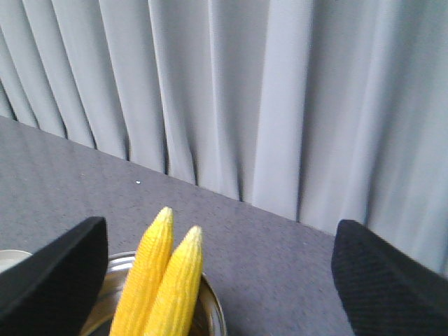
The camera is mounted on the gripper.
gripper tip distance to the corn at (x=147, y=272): 34 cm
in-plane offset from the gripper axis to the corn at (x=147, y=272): 9 cm left, then 21 cm down
